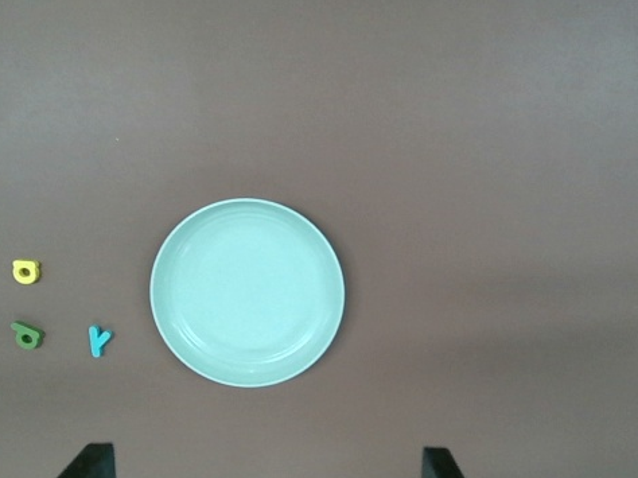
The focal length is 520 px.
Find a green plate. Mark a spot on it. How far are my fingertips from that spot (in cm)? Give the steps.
Where the fingertips would meet: pixel (273, 458), depth ~ 16.4 cm
Green plate: pixel (248, 292), depth ~ 55.5 cm
Ahead = object depth - fingertip depth = 55.5 - 16.4 = 39.1 cm
Right of the fingertips ~ -5.2 cm
Down from the fingertips ~ -3.4 cm
Distance = sqrt(ahead**2 + right**2 + down**2) = sqrt(39.1**2 + (-5.2)**2 + (-3.4)**2) = 39.6 cm
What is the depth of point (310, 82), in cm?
51.7
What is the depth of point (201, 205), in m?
0.541
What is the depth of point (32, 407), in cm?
58.6
